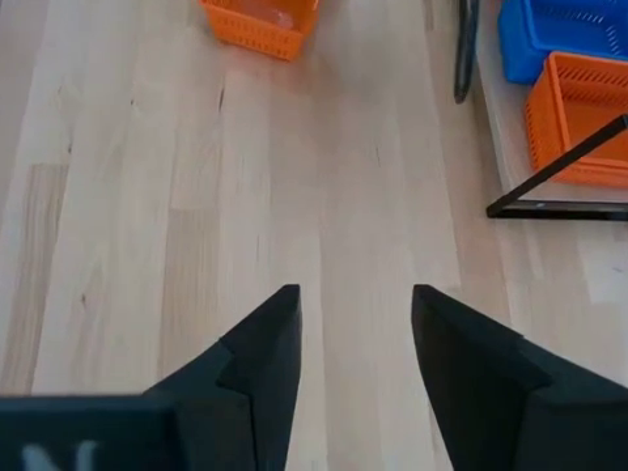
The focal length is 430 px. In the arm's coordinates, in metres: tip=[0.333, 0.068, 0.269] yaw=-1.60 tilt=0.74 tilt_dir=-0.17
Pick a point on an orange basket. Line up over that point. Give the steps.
Orange basket: pixel (264, 25)
Going straight down, the gripper lands at: (288, 370)
Error right in the picture ≈ -0.037 m
Error up in the picture ≈ 0.330 m
Picture right, in the arm's axes = (cos(yaw), sin(yaw)) = (cos(-1.60), sin(-1.60)) = (-0.029, -1.000)
Picture up, in the arm's axes = (-sin(yaw), cos(yaw)) = (1.000, -0.029)
Move = error right × picture right + error up × picture up = -0.037 × (-0.029, -1.000) + 0.330 × (1.000, -0.029) = (0.331, 0.027) m
Goal = tip + move = (0.333, 0.068) + (0.331, 0.027) = (0.664, 0.095) m
Distance to move = √(0.331² + 0.027²) = 0.332 m
Lined up already (within 0.02 m)? 0.332 ≥ 0.02, so no
